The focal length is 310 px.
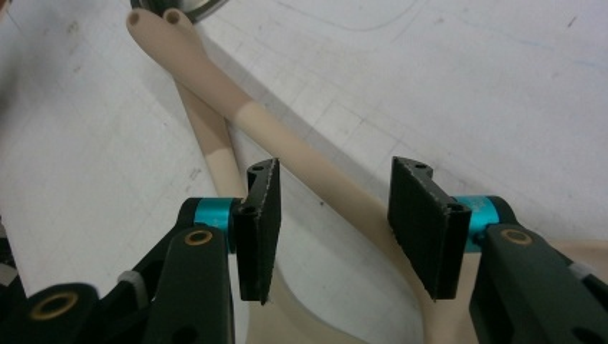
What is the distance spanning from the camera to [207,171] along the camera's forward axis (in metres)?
0.18

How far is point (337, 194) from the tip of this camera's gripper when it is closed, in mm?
20

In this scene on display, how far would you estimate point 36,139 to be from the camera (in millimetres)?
277

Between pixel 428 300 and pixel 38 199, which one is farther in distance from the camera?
pixel 38 199

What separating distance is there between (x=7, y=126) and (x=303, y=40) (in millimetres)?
327

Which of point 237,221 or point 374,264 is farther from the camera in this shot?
point 374,264

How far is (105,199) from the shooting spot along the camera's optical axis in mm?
214

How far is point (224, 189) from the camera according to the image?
0.16 meters

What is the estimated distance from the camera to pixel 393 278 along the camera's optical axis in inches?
4.83

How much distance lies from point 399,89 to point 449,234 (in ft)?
0.28

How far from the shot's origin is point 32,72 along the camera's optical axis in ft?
1.03

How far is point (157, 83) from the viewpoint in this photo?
21.8 centimetres

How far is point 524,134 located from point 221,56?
0.547ft

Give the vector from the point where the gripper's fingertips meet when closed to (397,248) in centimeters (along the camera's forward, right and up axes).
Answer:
(0.2, 2.6, -2.2)

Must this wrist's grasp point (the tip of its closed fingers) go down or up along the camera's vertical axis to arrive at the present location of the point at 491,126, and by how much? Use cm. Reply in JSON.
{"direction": "up", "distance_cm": 2.4}

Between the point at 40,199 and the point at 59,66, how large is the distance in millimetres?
128

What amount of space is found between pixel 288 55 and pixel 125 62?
0.496ft

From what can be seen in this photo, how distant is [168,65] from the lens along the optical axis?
0.580 feet

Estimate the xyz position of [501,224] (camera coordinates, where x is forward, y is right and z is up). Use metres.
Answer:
(0.072, 0.046, -0.012)

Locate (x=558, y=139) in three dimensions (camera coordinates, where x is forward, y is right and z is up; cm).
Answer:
(10.9, 9.0, 1.1)

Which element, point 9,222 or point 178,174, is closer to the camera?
point 178,174

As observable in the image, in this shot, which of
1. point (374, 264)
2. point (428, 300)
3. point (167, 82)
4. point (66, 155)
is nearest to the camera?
point (428, 300)

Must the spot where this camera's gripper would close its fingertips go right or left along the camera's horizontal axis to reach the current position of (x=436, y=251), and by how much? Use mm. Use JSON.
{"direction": "right", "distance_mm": 22}

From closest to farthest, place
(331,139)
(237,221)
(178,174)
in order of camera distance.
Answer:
(237,221), (331,139), (178,174)

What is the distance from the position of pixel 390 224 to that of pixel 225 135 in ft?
0.35

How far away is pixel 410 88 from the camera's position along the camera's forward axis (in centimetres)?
13.7

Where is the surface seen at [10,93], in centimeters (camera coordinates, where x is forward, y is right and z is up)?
(32.3, -30.6, 8.0)
